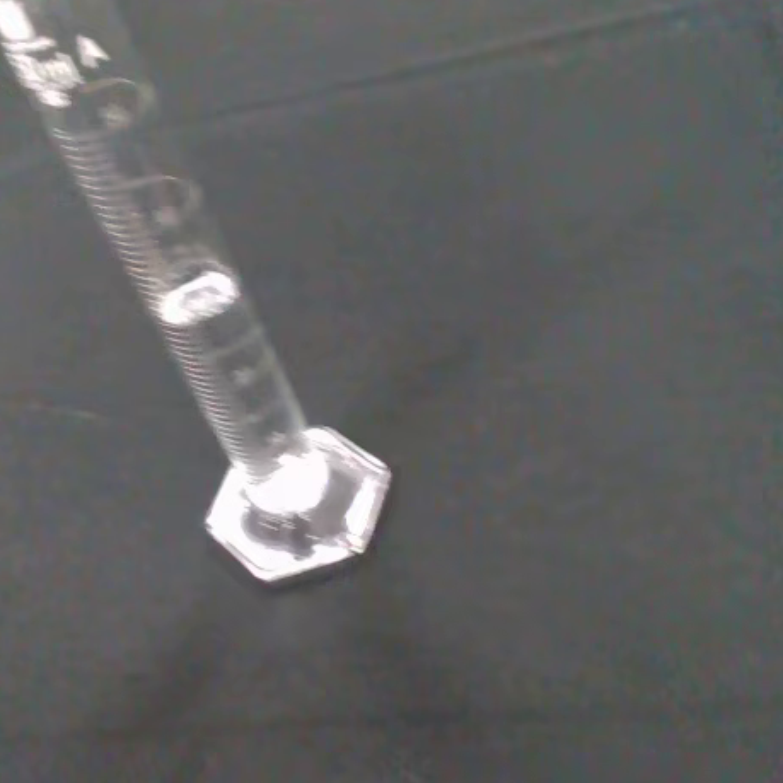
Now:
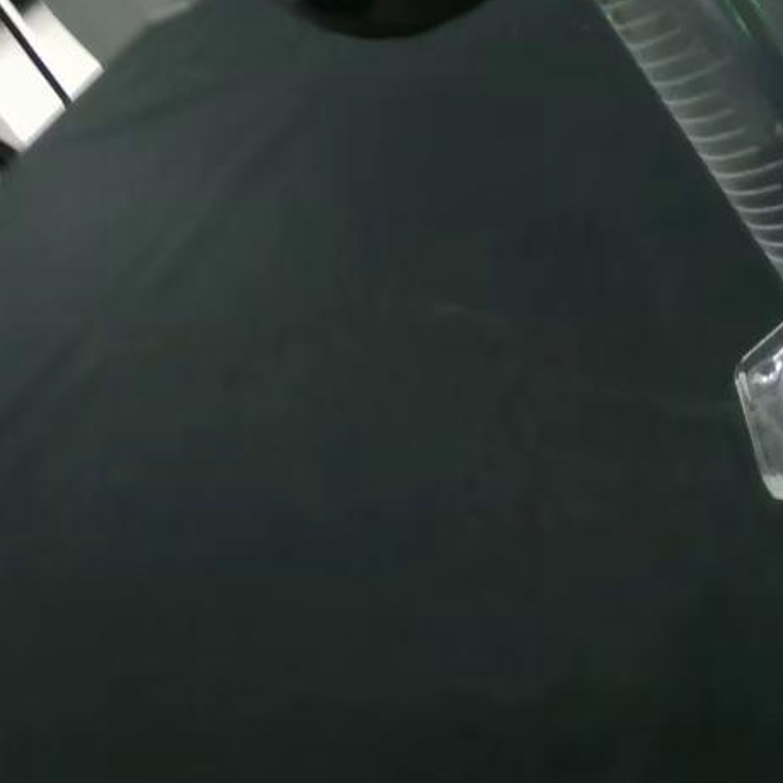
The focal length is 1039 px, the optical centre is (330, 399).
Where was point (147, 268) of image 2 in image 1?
out of view
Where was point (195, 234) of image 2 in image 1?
out of view
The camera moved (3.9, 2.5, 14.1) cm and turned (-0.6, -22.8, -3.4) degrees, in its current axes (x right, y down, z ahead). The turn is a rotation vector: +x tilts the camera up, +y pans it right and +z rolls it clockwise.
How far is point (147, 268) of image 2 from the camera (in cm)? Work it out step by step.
Match in image 1: out of view, so can't triangulate
Depth by eye: about 40.4 cm
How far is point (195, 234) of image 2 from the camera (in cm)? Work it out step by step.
Match in image 1: out of view, so can't triangulate
Depth by eye: about 40.4 cm
